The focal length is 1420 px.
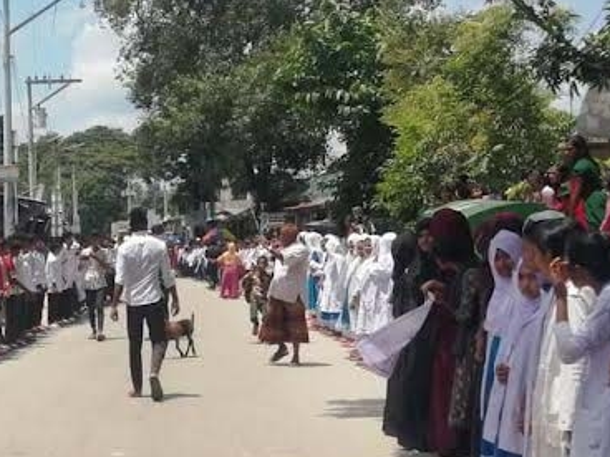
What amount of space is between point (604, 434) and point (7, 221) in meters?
31.6

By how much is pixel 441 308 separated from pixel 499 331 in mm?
2065

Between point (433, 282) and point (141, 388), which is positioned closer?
point (433, 282)

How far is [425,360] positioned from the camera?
31.5ft

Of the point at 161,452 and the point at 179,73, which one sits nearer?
the point at 161,452

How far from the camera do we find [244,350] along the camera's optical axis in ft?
67.6

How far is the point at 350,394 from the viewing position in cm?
1475

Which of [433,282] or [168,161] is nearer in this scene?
[433,282]

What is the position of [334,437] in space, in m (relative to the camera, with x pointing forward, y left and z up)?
(11.48, -0.23, -1.68)

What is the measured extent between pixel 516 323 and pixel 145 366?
36.3 ft

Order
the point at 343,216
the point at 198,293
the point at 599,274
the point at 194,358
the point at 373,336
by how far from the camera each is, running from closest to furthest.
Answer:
the point at 599,274 → the point at 373,336 → the point at 194,358 → the point at 343,216 → the point at 198,293

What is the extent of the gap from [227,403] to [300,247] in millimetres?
5051

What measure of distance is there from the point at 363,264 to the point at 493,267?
1470 cm

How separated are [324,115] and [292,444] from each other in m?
13.9

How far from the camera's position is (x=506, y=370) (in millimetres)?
7181

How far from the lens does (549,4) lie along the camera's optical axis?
12.0 meters

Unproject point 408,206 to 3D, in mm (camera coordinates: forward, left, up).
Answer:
(21527, -1498, 319)

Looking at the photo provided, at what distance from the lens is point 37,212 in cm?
5515

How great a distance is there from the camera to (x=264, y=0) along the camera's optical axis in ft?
145

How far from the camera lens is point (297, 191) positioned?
4737 centimetres

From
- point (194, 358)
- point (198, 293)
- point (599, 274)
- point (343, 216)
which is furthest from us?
point (198, 293)

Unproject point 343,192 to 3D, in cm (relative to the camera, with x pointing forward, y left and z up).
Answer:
(2601, -67, 63)

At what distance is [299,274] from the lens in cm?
1871
